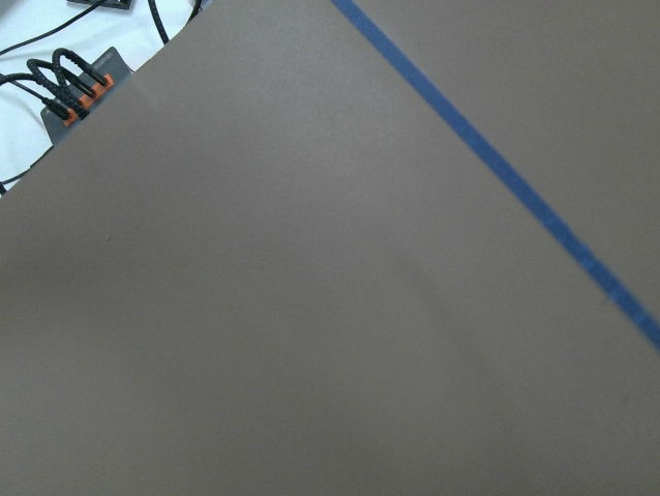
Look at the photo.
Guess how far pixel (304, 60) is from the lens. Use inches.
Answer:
12.2 in.
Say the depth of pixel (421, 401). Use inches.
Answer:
10.7 in.
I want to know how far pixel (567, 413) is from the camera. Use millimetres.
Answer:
258 mm.
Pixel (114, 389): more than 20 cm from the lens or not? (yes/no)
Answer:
Yes.
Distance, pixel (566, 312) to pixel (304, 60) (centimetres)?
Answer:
21.9 cm.
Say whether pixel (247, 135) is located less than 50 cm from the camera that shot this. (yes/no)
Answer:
Yes.
